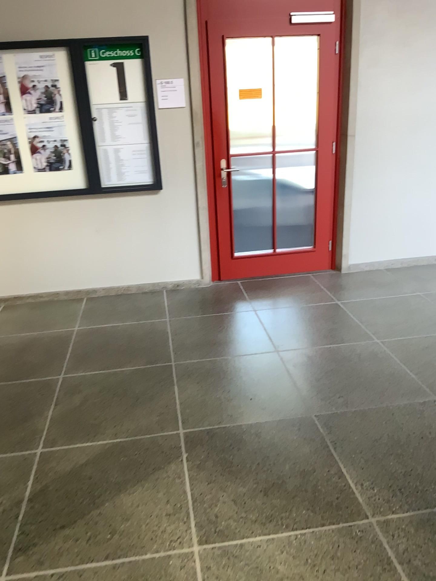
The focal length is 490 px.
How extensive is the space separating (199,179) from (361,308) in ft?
5.49

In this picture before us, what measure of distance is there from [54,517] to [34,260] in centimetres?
259

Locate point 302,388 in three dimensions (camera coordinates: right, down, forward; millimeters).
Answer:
(467, 558, 2732)

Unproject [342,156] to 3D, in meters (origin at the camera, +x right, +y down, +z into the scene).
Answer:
(1.07, -1.14, 4.20)

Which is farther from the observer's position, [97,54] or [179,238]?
[179,238]

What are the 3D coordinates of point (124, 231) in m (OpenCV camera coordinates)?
(-0.79, -0.48, 4.11)

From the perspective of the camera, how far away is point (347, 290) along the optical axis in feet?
13.4

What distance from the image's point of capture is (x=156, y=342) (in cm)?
335

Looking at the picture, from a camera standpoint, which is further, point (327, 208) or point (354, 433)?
point (327, 208)

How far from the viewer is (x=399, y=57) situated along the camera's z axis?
13.0 ft

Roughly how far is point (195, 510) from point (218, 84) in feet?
10.4

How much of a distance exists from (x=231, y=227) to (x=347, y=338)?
5.06 ft

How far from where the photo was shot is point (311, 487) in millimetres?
2027

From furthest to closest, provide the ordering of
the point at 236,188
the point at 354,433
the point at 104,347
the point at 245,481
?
1. the point at 236,188
2. the point at 104,347
3. the point at 354,433
4. the point at 245,481

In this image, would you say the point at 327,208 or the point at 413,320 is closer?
the point at 413,320

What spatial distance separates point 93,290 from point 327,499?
113 inches

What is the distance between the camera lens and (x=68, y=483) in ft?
6.93

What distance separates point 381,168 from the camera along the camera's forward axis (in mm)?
4242

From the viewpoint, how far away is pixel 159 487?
206cm

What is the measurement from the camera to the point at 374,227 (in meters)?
4.43

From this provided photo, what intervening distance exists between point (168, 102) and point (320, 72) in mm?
1272

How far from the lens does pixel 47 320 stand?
3.78 metres

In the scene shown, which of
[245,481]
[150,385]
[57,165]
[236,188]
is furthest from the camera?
[236,188]
